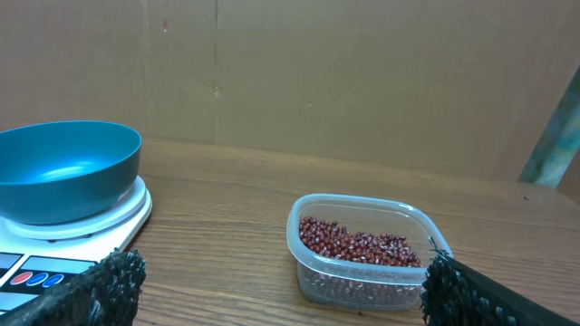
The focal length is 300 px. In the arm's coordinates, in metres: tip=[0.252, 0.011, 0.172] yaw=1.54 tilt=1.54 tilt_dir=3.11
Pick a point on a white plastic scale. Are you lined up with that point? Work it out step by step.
White plastic scale: at (49, 253)
Spot straight below the gripper: below the picture
Error right in the picture ≈ -0.224 m
Error up in the picture ≈ 0.150 m
Picture right, in the arm's axes = (cos(yaw), sin(yaw)) = (cos(1.54), sin(1.54)) = (0.031, 1.000)
Picture up, in the arm's axes = (-sin(yaw), cos(yaw)) = (-1.000, 0.031)
Move = error right × picture right + error up × picture up = -0.224 × (0.031, 1.000) + 0.150 × (-1.000, 0.031) = (-0.157, -0.219) m
Target = tip + move = (0.252, 0.011) + (-0.157, -0.219) = (0.095, -0.208) m
Length of the move = √((-0.157)² + (-0.219)²) = 0.269 m
Lined up (within 0.02 m)? 0.269 ≥ 0.02, so no
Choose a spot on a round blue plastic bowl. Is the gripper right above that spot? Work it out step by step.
Round blue plastic bowl: at (69, 159)
Spot straight below the gripper: below the picture
Error right in the picture ≈ -0.291 m
Error up in the picture ≈ 0.289 m
Picture right, in the arm's axes = (cos(yaw), sin(yaw)) = (cos(1.54), sin(1.54)) = (0.031, 1.000)
Picture up, in the arm's axes = (-sin(yaw), cos(yaw)) = (-1.000, 0.031)
Move = error right × picture right + error up × picture up = -0.291 × (0.031, 1.000) + 0.289 × (-1.000, 0.031) = (-0.298, -0.282) m
Target = tip + move = (0.252, 0.011) + (-0.298, -0.282) = (-0.046, -0.271) m
Length of the move = √((-0.298)² + (-0.282)²) = 0.410 m
Lined up (within 0.02 m)? 0.410 ≥ 0.02, so no
